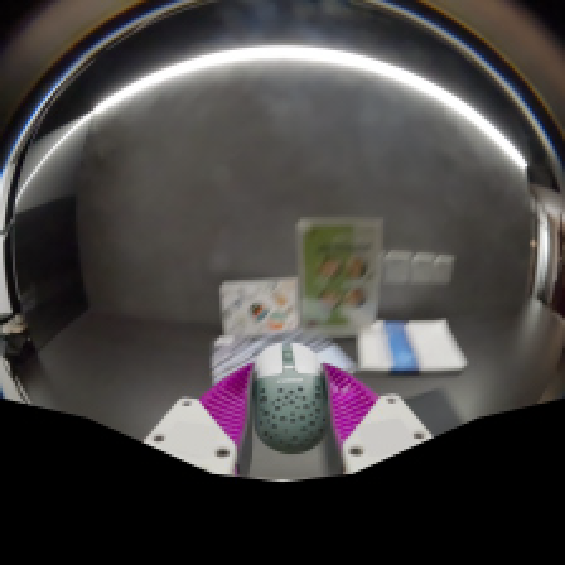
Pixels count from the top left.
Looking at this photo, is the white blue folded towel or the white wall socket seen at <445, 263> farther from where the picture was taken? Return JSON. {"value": "white wall socket"}
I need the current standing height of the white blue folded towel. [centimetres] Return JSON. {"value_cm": 3.2}
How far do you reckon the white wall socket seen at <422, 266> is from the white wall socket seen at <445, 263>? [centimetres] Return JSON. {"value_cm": 10.6}
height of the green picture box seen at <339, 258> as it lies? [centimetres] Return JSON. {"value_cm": 32.1}
